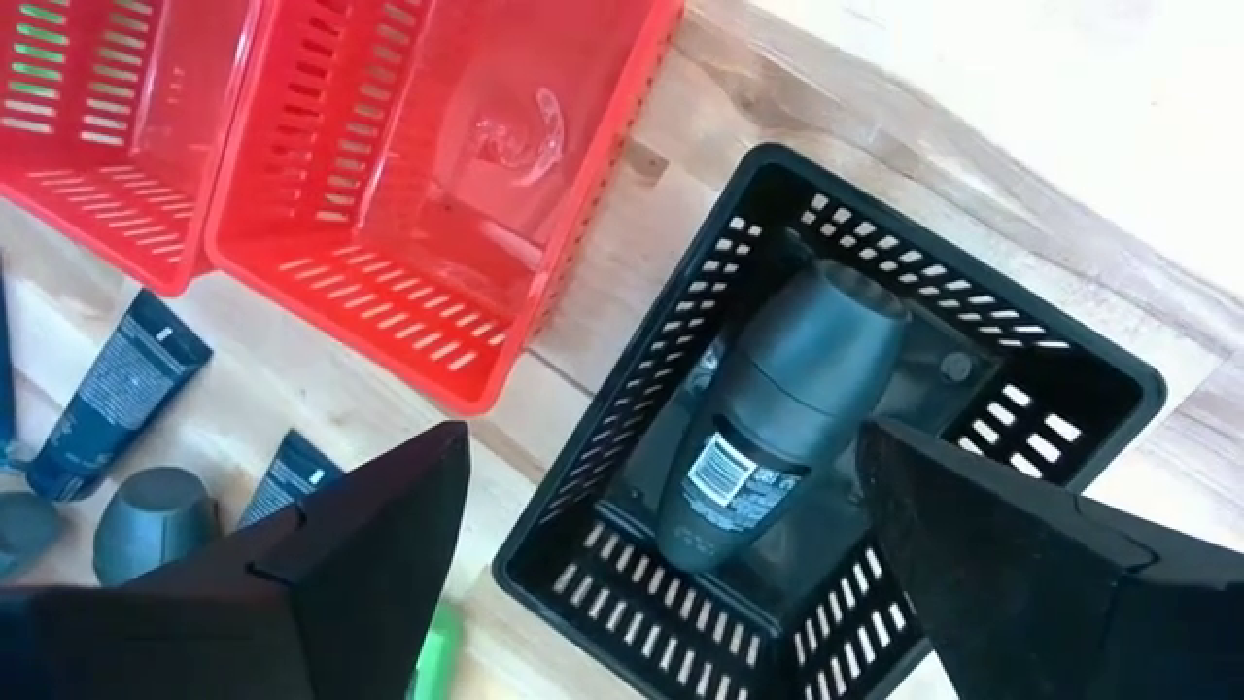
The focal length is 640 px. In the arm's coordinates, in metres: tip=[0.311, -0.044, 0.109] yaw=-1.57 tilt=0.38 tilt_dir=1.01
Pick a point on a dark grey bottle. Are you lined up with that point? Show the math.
Dark grey bottle: pixel (797, 389)
Spot straight below the gripper: (742, 369)
Gap right in the picture ≈ 0.016 m
Gap up in the picture ≈ -0.004 m
Picture right, in the arm's axes = (cos(yaw), sin(yaw)) = (cos(-1.57), sin(-1.57)) = (0.001, -1.000)
Picture up, in the arm's axes = (-sin(yaw), cos(yaw)) = (1.000, 0.001)
Move = gap right × picture right + gap up × picture up = 0.016 × (0.001, -1.000) + (-0.004) × (1.000, 0.001) = (-0.004, -0.016) m
Goal = tip + move = (0.311, -0.044) + (-0.004, -0.016) = (0.307, -0.060) m
Distance to move = √((-0.004)² + (-0.016)²) = 0.016 m
Lined up (within 0.02 m)? 0.016 < 0.02, so yes
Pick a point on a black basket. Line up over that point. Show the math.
Black basket: pixel (681, 632)
Spot straight below the gripper: (742, 369)
Gap right in the picture ≈ -0.018 m
Gap up in the picture ≈ -0.093 m
Picture right, in the arm's axes = (cos(yaw), sin(yaw)) = (cos(-1.57), sin(-1.57)) = (0.001, -1.000)
Picture up, in the arm's axes = (-sin(yaw), cos(yaw)) = (1.000, 0.001)
Move = gap right × picture right + gap up × picture up = -0.018 × (0.001, -1.000) + (-0.093) × (1.000, 0.001) = (-0.093, 0.018) m
Goal = tip + move = (0.311, -0.044) + (-0.093, 0.018) = (0.218, -0.026) m
Distance to move = √((-0.093)² + 0.018²) = 0.095 m
Already lined up (within 0.02 m)? 0.095 ≥ 0.02, so no
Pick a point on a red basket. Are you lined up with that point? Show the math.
Red basket: pixel (438, 109)
Spot straight below the gripper: (742, 369)
Gap right in the picture ≈ -0.119 m
Gap up in the picture ≈ 0.085 m
Picture right, in the arm's axes = (cos(yaw), sin(yaw)) = (cos(-1.57), sin(-1.57)) = (0.001, -1.000)
Picture up, in the arm's axes = (-sin(yaw), cos(yaw)) = (1.000, 0.001)
Move = gap right × picture right + gap up × picture up = -0.119 × (0.001, -1.000) + 0.085 × (1.000, 0.001) = (0.085, 0.119) m
Goal = tip + move = (0.311, -0.044) + (0.085, 0.119) = (0.396, 0.075) m
Distance to move = √(0.085² + 0.119²) = 0.146 m
Lined up (within 0.02 m)? 0.146 ≥ 0.02, so no
